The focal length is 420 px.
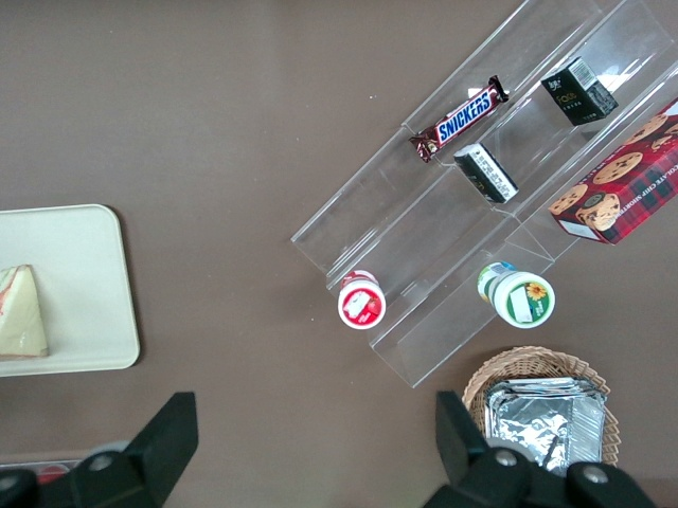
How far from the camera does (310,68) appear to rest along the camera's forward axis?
0.576 meters

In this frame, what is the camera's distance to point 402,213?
60.4 centimetres

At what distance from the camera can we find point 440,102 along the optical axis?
575 mm

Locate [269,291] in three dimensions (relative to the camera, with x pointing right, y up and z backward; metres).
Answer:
(-0.113, -0.061, -0.626)

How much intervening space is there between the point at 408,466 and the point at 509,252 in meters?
0.373

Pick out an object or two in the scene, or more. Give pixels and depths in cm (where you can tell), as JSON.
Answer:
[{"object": "tray", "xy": [85, 274], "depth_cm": 62.7}, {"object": "sandwich", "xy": [21, 313]}]

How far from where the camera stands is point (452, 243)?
610 millimetres

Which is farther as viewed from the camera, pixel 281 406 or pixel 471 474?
pixel 281 406

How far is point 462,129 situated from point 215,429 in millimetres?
568

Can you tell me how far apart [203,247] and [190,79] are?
0.764ft

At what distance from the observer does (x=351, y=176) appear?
1.959 feet

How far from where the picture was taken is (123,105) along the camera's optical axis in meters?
0.589

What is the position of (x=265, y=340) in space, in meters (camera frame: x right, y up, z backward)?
(-0.121, -0.136, -0.637)

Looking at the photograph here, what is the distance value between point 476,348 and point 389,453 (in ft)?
0.702

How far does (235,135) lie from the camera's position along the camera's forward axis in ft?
1.937

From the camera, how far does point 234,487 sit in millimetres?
674

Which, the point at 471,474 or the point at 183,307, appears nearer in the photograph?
the point at 471,474

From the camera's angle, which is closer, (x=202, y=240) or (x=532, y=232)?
(x=532, y=232)
